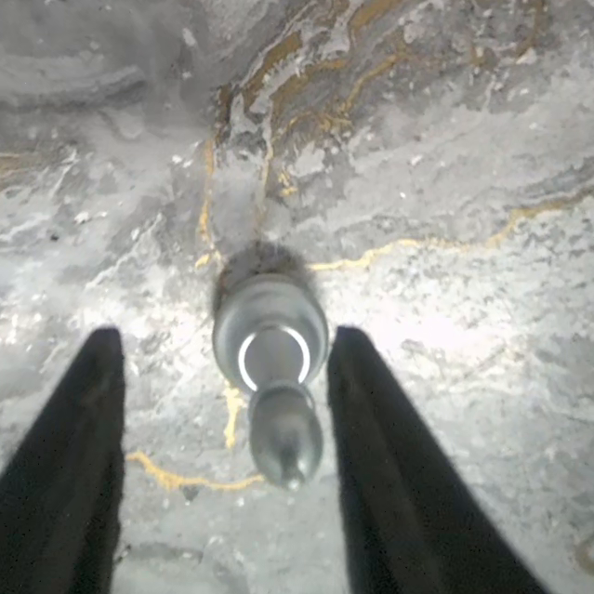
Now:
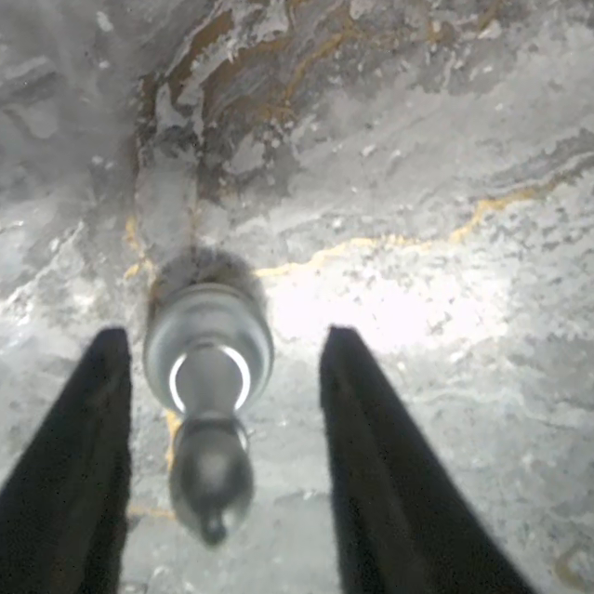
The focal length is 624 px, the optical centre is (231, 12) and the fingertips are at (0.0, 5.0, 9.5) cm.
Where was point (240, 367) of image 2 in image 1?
[301, 347]
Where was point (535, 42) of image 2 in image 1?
[567, 68]
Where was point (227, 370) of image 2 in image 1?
[291, 348]
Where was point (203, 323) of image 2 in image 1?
[268, 307]
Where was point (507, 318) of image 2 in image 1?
[536, 317]
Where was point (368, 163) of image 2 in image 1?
[416, 171]
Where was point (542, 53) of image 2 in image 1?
[572, 79]
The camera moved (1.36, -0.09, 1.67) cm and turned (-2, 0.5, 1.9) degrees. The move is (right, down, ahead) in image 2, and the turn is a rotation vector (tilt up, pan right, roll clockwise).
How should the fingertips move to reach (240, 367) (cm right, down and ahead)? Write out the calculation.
In image 1: (301, 347)
Lens distortion: small
With the camera's turn undone = (301, 347) rotated by (2, -0.5, -1.9) degrees = (305, 317)
Disparity in x = 305 - 240 = 65 px
Pixels from centre = 305 - 231 = 74 px
Depth = (focal length * move right - pixels from centre * move ahead) / disparity = (624 * 1.36 - 74 * 1.67) / 65 = (848.64 - 123.58) / 65 = 725.06 / 65 = 11.2 cm
Right of the camera ≈ 0.2 cm
Down from the camera ≈ 6.0 cm
From the fingertips = (right, down, depth) - fingertips = (0.2, 6.0, 11.2) - (0.0, 5.0, 9.5) = (0.2, 1.0, 1.7) cm
Between the fingers? maybe
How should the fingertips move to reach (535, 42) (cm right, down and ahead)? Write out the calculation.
In image 1: (567, 68)
Lens distortion: small
With the camera's turn undone = (567, 68) rotated by (2, -0.5, -1.9) degrees = (561, 35)
Disparity in x = 561 - 535 = 26 px
Pixels from centre = 561 - 231 = 330 px
Depth = (focal length * move right - pixels from centre * move ahead) / disparity = (624 * 1.36 - 330 * 1.67) / 26 = (848.64 - 551.1) / 26 = 297.54 / 26 = 11.4 cm
Right of the camera = (x - centre x) * depth / focal length = (535 - 231) * 11.4 / 624 = 5.6 cm
Down from the camera = (y - centre y) * depth / focal length = (42 - 12) * 11.4 / 624 = 0.5 cm
From the fingertips = (right, down, depth) - fingertips = (5.6, 0.5, 11.4) - (0.0, 5.0, 9.5) = (5.6, -4.5, 1.9) cm
Between the fingers? no
